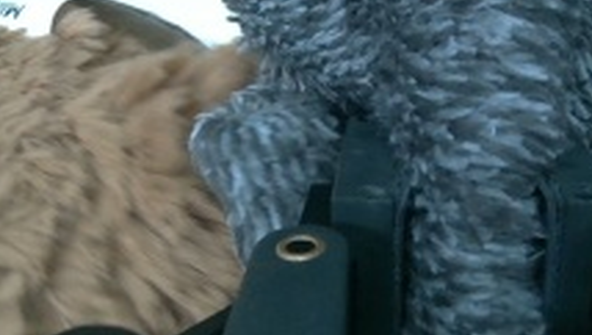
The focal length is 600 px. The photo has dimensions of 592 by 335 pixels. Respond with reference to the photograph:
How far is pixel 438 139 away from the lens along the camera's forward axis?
8.0cm

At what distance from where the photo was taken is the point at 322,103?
0.097 meters

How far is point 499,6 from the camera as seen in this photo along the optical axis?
7.7 cm

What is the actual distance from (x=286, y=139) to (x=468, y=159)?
0.104 ft

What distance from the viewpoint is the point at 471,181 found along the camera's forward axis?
7.8cm

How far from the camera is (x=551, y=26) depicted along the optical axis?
7.7cm

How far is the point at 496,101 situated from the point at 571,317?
30 millimetres

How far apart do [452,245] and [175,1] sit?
0.193 meters

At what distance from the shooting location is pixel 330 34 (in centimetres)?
9.2

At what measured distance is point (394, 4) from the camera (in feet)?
0.274

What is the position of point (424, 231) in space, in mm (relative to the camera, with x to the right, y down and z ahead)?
(18, 9, 81)

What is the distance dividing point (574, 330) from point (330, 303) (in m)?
0.036

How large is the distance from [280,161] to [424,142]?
1.03 inches

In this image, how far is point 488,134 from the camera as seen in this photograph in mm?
78

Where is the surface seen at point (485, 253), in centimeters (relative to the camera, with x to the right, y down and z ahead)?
(2.5, 1.1, 7.8)

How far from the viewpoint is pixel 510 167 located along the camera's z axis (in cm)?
7.8

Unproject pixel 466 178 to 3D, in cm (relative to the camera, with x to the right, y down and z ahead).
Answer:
(2.3, 0.2, 7.8)
